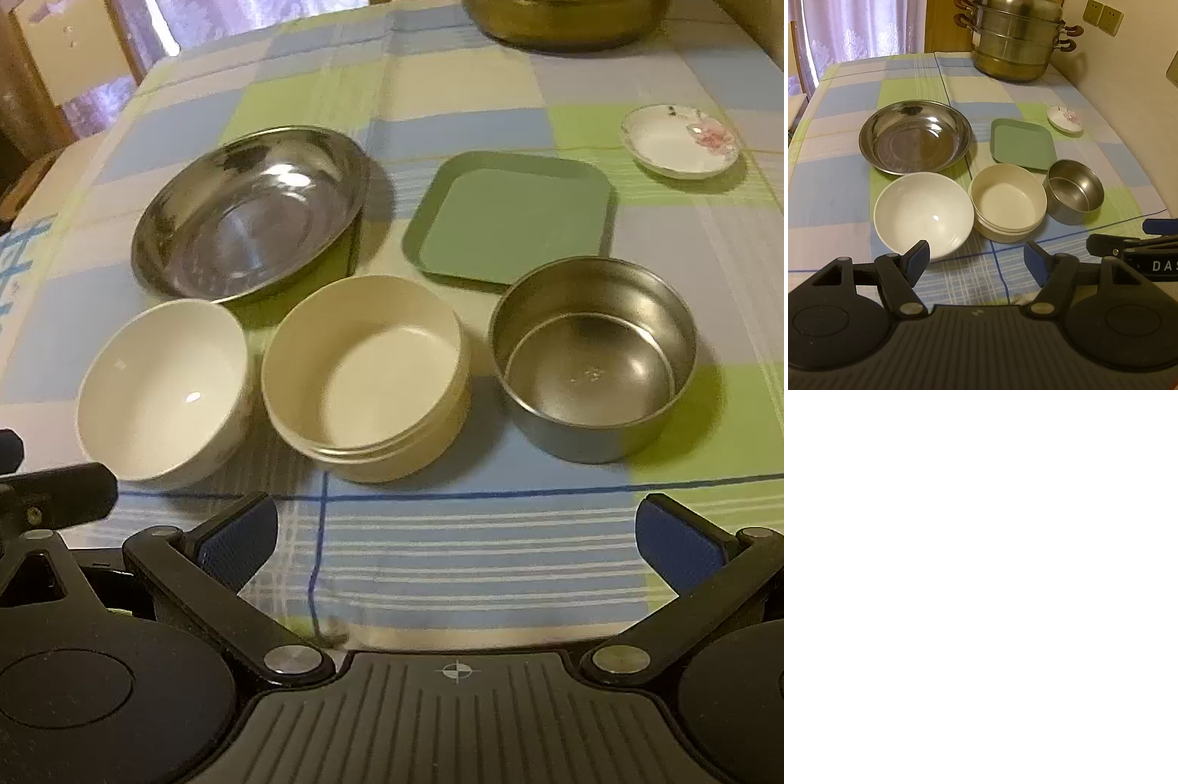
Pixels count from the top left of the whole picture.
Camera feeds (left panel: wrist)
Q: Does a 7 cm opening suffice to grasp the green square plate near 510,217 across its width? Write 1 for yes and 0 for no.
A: 0
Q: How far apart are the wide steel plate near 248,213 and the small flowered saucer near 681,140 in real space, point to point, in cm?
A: 39.1 cm
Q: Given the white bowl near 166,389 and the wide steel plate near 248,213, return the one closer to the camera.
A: the white bowl
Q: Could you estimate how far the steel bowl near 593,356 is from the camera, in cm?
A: 34.2 cm
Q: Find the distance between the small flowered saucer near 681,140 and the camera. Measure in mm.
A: 444 mm
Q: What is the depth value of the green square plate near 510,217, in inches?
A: 16.4 in
